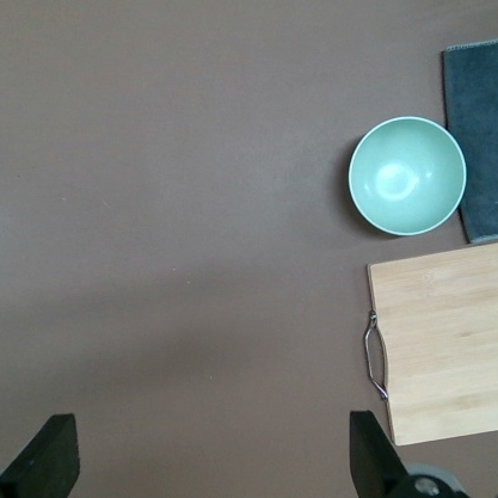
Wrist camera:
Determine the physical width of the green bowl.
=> 0.130 metres
